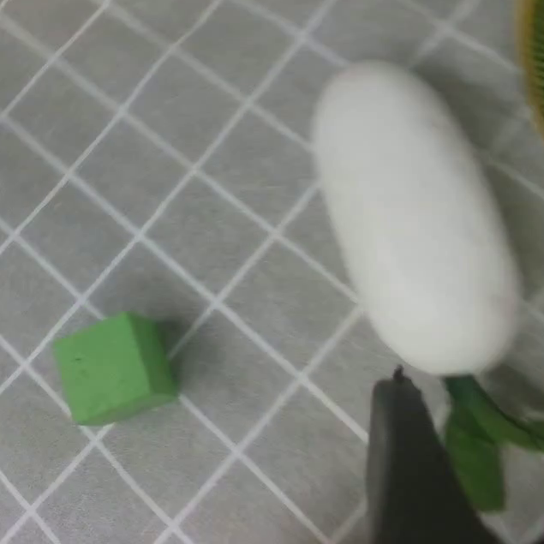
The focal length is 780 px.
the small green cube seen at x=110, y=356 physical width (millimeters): 44
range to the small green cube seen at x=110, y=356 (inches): 12
